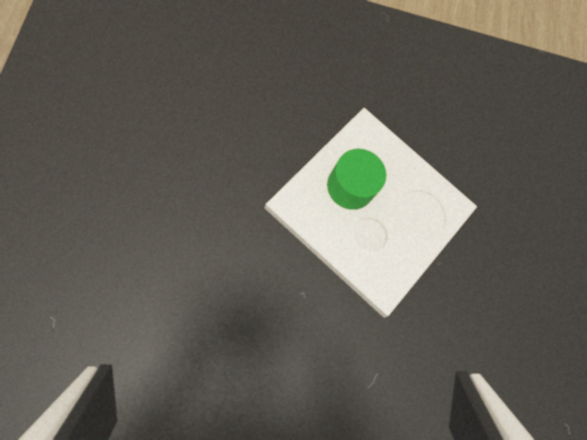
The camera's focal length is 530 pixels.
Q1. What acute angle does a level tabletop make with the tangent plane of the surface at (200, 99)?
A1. 0°.

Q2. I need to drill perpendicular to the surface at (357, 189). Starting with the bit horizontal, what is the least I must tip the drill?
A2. 90°.

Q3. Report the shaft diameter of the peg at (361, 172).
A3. 0.04 m.

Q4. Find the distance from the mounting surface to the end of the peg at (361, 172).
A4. 0.03 m.

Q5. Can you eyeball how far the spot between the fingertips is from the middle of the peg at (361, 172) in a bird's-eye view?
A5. 0.19 m.

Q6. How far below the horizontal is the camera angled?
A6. 69°.

